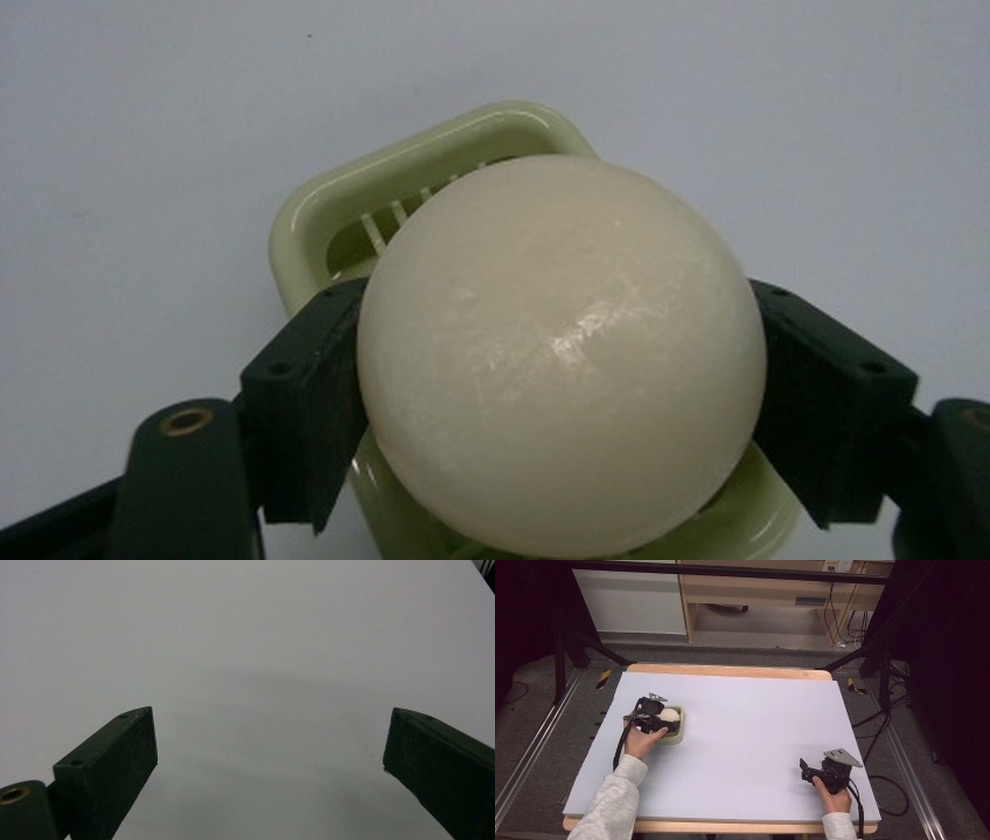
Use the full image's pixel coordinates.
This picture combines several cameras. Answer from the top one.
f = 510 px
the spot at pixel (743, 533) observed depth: 10.2 centimeters
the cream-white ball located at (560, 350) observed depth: 6.7 centimeters
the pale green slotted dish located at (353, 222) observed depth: 13.7 centimeters
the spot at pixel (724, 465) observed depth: 7.1 centimeters
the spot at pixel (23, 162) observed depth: 17.1 centimeters
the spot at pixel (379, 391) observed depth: 7.3 centimeters
